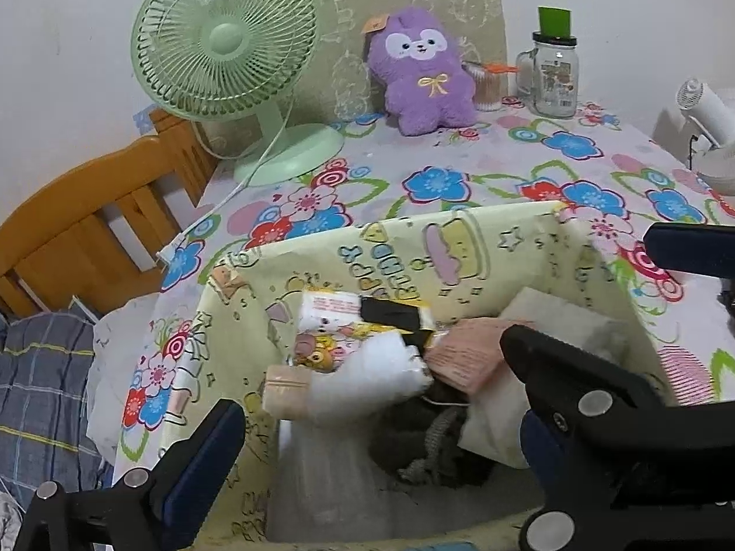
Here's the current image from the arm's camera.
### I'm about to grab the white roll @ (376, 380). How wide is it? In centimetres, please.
about 3 centimetres

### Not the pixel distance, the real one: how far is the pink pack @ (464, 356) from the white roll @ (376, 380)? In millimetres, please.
about 45 millimetres

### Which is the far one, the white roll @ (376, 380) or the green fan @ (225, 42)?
the green fan

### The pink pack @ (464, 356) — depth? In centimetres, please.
about 16 centimetres

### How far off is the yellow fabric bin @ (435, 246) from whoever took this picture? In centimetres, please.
about 18 centimetres

